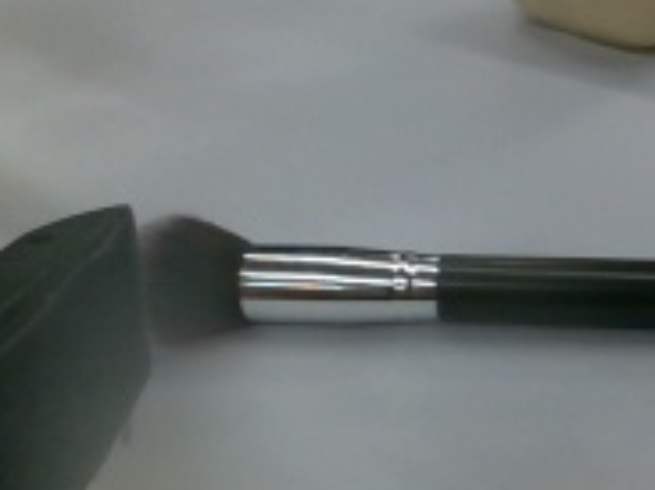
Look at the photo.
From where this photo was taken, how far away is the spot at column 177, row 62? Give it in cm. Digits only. 34.5
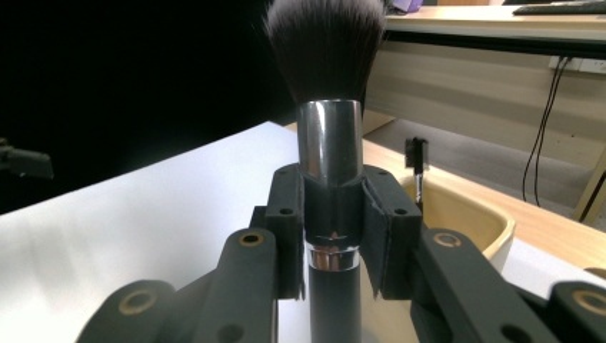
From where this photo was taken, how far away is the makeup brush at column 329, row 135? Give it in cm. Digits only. 8.8
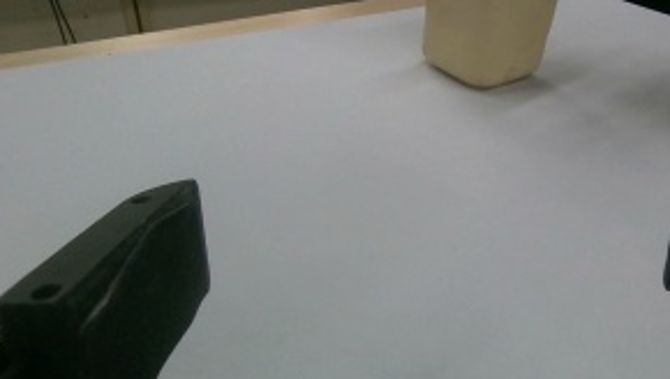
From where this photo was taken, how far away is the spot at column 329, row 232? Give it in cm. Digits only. 25.2
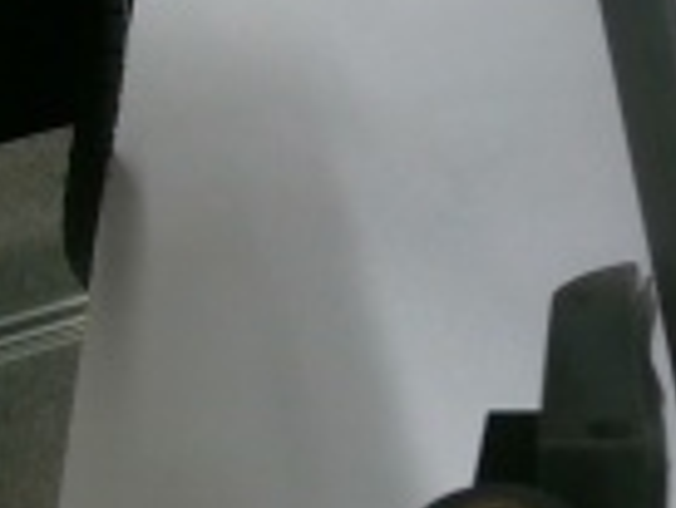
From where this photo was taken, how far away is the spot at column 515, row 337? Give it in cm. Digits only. 23.8
